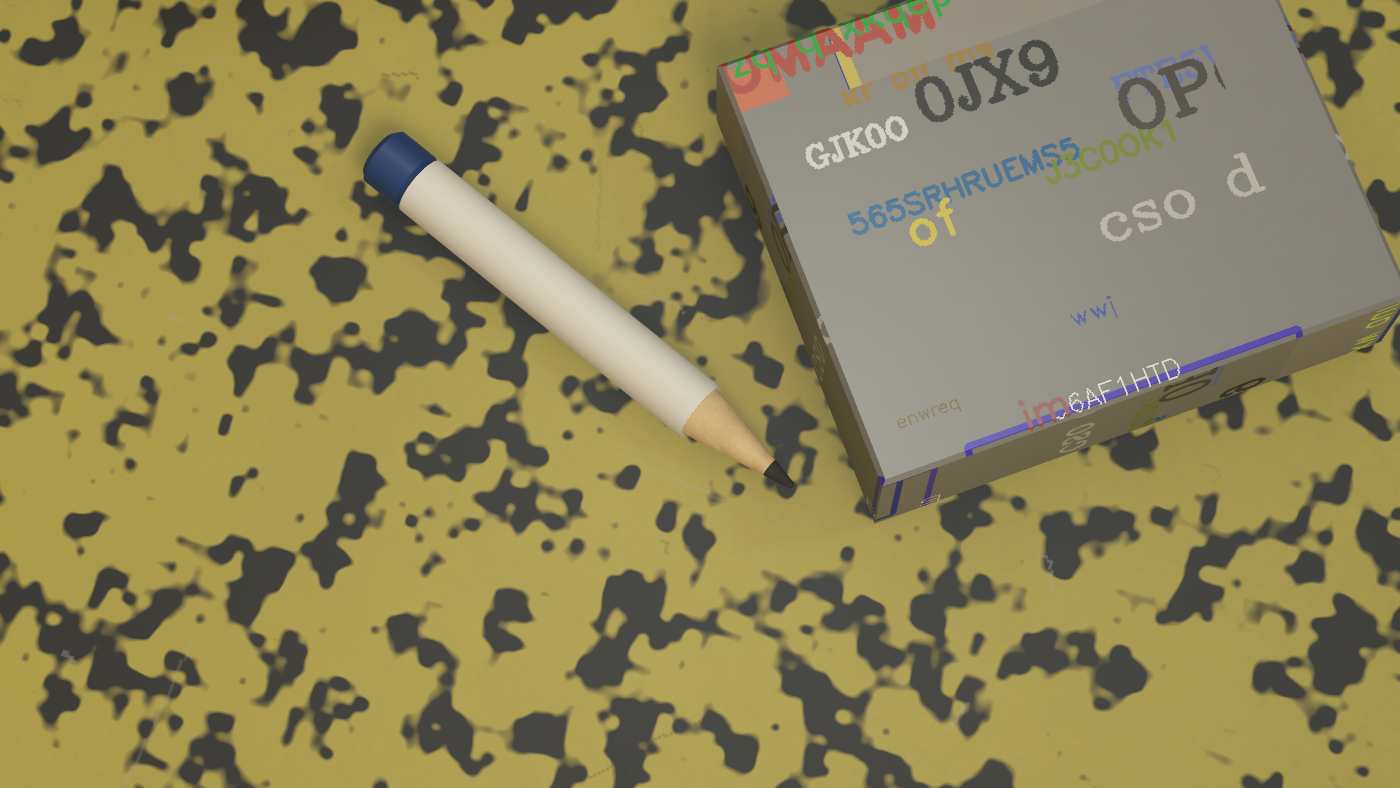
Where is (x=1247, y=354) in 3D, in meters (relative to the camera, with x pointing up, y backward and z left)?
(0.006, -0.506, -0.085)

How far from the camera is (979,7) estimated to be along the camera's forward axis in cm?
52.1

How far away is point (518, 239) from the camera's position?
0.527 meters

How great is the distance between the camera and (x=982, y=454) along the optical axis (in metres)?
0.504

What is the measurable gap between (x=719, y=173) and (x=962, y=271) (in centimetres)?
5.3

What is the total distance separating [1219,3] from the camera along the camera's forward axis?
52.1 cm

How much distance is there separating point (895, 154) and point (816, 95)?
0.052ft

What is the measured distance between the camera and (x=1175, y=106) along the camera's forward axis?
1.693 feet

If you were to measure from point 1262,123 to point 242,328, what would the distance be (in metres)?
0.168

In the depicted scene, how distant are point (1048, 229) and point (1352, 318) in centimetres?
4.9

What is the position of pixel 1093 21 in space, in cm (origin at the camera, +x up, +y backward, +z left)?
(6.0, -52.0, -6.3)

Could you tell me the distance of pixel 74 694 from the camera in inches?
20.38

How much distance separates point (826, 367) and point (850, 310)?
13mm

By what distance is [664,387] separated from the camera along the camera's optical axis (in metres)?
0.520

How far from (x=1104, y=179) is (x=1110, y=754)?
91 millimetres

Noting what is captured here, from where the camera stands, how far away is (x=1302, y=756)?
1.687 feet

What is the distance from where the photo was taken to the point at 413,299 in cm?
53.5

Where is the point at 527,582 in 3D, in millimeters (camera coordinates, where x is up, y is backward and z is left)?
(-30, -522, 28)
